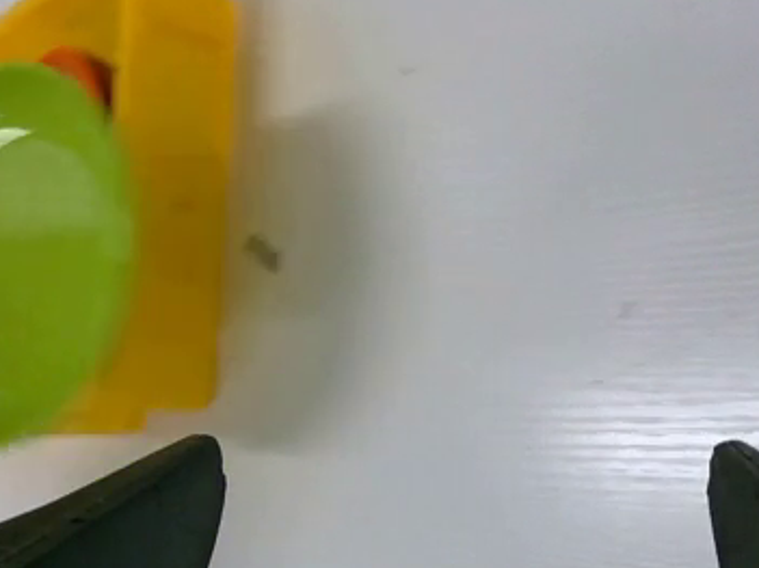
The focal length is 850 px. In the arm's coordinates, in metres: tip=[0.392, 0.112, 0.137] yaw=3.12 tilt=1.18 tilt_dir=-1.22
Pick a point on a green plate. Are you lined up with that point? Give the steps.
Green plate: pixel (3, 251)
Going straight down, the gripper lands at: (757, 471)
Error right in the picture ≈ -0.288 m
Error up in the picture ≈ 0.097 m
Picture right, in the arm's axes = (cos(yaw), sin(yaw)) = (cos(3.12), sin(3.12)) = (-1.000, 0.022)
Picture up, in the arm's axes = (-sin(yaw), cos(yaw)) = (-0.022, -1.000)
Move = error right * picture right + error up * picture up = -0.288 * (-1.000, 0.022) + 0.097 * (-0.022, -1.000) = (0.286, -0.103) m
Target = tip + move = (0.392, 0.112) + (0.286, -0.103) = (0.678, 0.009) m
Length of the move = sqrt(0.286^2 + (-0.103)^2) = 0.304 m
Lined up (within 0.02 m)? 0.304 >= 0.02, so no
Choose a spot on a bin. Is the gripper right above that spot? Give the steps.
Bin: pixel (184, 122)
Going straight down, the gripper lands at: (757, 471)
Error right in the picture ≈ -0.263 m
Error up in the picture ≈ 0.170 m
Picture right, in the arm's axes = (cos(yaw), sin(yaw)) = (cos(3.12), sin(3.12)) = (-1.000, 0.022)
Picture up, in the arm's axes = (-sin(yaw), cos(yaw)) = (-0.022, -1.000)
Move = error right * picture right + error up * picture up = -0.263 * (-1.000, 0.022) + 0.170 * (-0.022, -1.000) = (0.259, -0.176) m
Target = tip + move = (0.392, 0.112) + (0.259, -0.176) = (0.651, -0.064) m
Length of the move = sqrt(0.259^2 + (-0.176)^2) = 0.313 m
Lined up (within 0.02 m)? 0.313 >= 0.02, so no
